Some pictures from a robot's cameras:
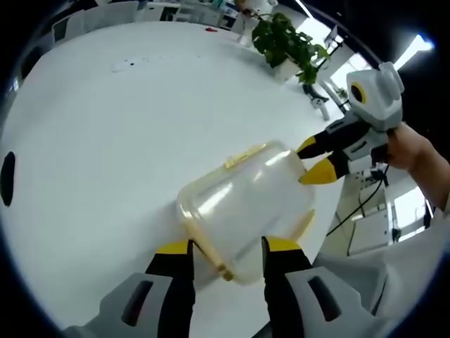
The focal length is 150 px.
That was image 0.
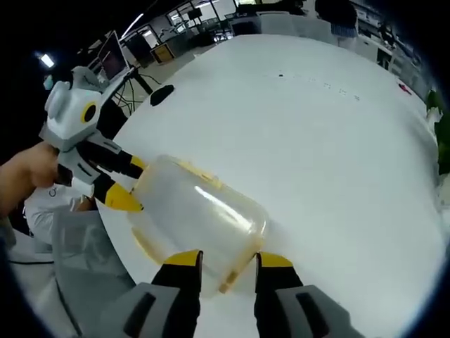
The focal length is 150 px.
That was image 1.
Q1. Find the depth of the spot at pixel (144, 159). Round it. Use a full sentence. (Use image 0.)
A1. In camera coordinates, the spot at pixel (144, 159) has a depth of 18 centimetres.

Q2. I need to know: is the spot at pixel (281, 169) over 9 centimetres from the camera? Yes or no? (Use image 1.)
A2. yes

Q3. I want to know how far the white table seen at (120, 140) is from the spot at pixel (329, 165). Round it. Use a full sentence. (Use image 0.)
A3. The straight-line distance between the white table seen at (120, 140) and the spot at pixel (329, 165) is 27 centimetres.

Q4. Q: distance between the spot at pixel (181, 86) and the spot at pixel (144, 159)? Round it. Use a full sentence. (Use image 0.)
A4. In the real scene, the spot at pixel (181, 86) and the spot at pixel (144, 159) are separated by 18 centimetres, point to point.

